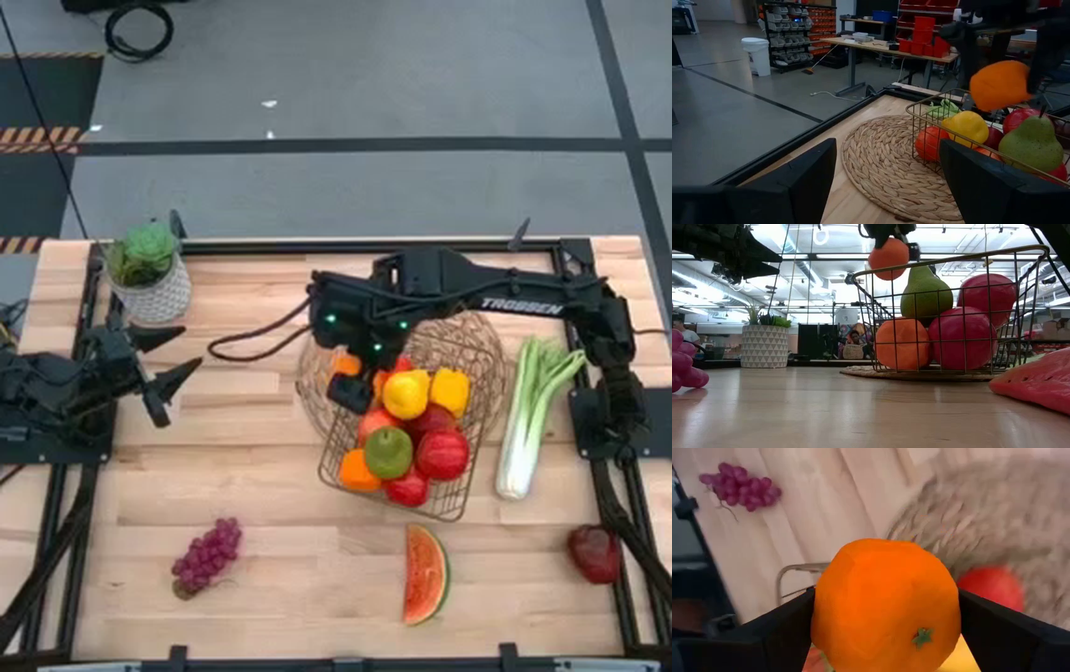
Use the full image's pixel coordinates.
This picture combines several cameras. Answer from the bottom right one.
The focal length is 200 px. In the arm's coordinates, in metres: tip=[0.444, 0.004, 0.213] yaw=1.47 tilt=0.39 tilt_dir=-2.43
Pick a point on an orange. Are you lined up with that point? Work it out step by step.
Orange: pixel (886, 606)
Spot straight below the gripper: (890, 594)
Gap right in the image ≈ 0.005 m
Gap up in the image ≈ 0.006 m, ignoring height (the point only appears below the landing spot because of the viewpoint)
Image right, in the arm's axes = (cos(yaw), sin(yaw)) = (cos(1.47), sin(1.47)) = (0.101, 0.995)
Image up, in the arm's axes = (-sin(yaw), cos(yaw)) = (-0.995, 0.101)
Move = gap right * image right + gap up * image up = 0.005 * (0.101, 0.995) + 0.006 * (-0.995, 0.101) = (-0.005, 0.006) m
Goal = tip + move = (0.444, 0.004) + (-0.005, 0.006) = (0.439, 0.010) m
Length of the move = sqrt((-0.005)^2 + 0.006^2) = 0.008 m
Lined up (within 0.02 m)? 0.008 < 0.02, so yes
